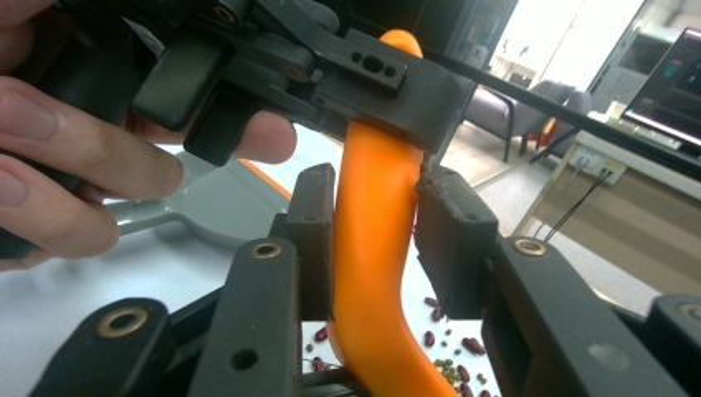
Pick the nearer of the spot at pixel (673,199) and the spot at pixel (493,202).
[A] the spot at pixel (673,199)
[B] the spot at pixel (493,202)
[A] the spot at pixel (673,199)

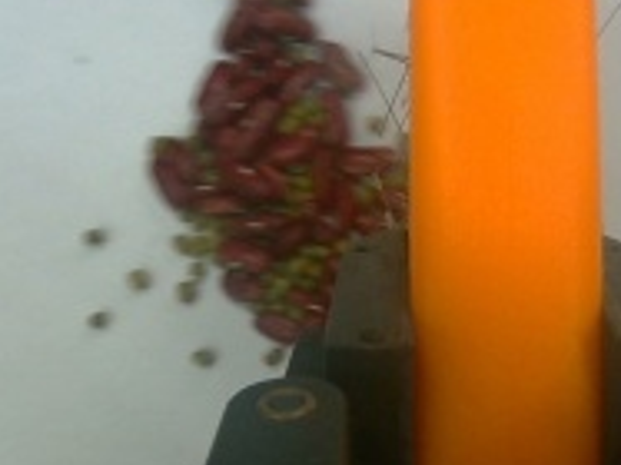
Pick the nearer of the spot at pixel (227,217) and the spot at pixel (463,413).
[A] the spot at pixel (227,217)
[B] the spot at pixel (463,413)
[B] the spot at pixel (463,413)

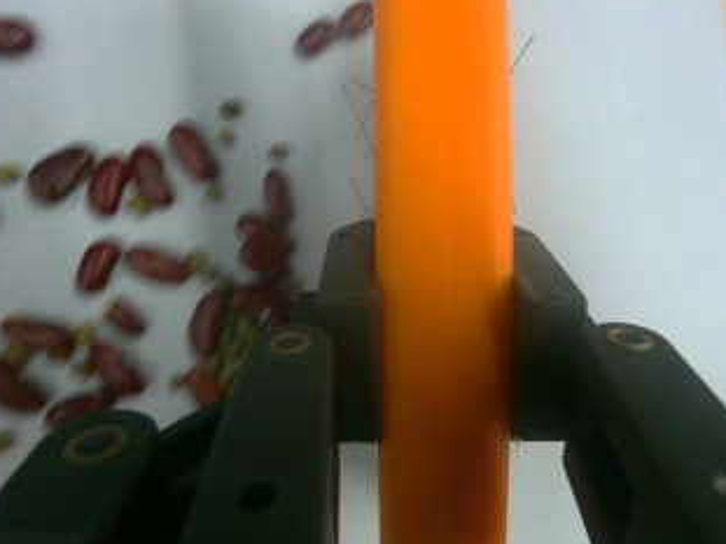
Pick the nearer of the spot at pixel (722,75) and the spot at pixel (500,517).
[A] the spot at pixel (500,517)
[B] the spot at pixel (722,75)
[A] the spot at pixel (500,517)

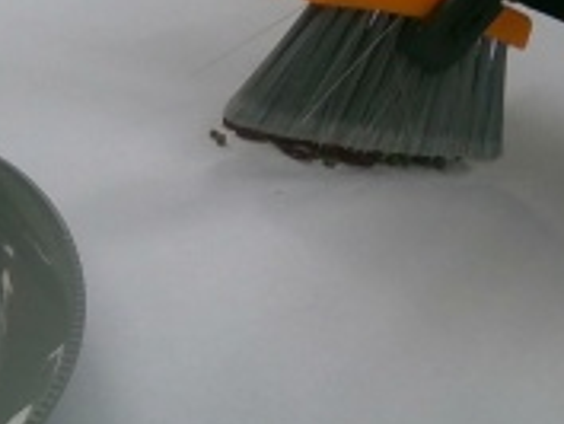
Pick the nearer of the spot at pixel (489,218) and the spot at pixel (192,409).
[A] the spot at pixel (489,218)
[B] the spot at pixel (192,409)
[B] the spot at pixel (192,409)

